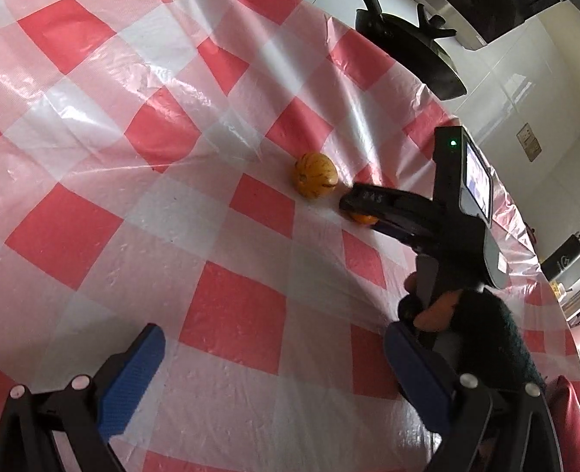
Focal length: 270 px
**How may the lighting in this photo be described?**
Bright indoor lighting.

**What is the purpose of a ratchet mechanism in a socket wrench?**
It allows the handle to swing back without turning the fastener in reverse.

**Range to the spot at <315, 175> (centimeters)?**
Its depth is about 24.7 cm.

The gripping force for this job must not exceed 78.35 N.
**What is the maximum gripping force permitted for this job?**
The maximum permitted gripping force is 78.35 N.

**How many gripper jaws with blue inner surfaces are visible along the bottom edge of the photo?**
Two such gripper jaws are visible.

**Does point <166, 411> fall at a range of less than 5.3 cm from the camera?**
Nope

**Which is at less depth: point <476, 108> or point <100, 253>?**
Point <100, 253> is nearer.

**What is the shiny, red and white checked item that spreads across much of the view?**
It is a tablecloth.

